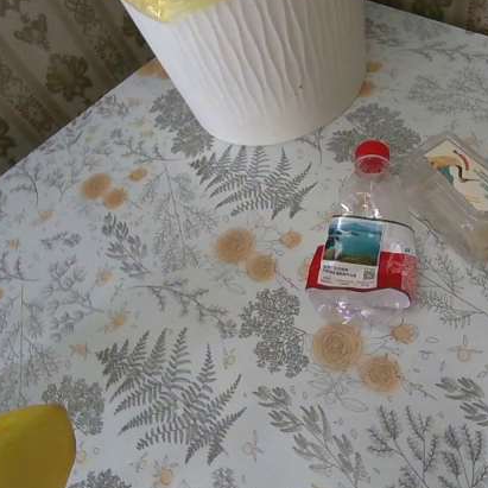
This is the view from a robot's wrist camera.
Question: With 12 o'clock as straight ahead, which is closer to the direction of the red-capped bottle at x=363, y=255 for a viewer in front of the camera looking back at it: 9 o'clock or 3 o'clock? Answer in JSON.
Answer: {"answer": "9 o'clock"}

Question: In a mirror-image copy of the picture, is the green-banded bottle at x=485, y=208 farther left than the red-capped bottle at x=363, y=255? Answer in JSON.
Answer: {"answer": "yes"}

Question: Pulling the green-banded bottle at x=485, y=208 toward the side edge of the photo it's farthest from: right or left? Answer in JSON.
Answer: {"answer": "left"}

